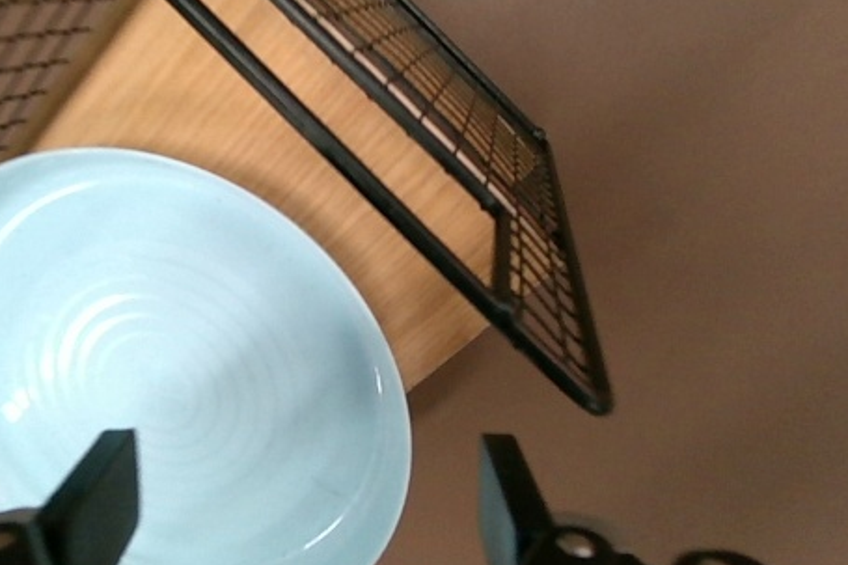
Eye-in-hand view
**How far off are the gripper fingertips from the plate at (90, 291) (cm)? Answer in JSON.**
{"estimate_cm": 10.9}

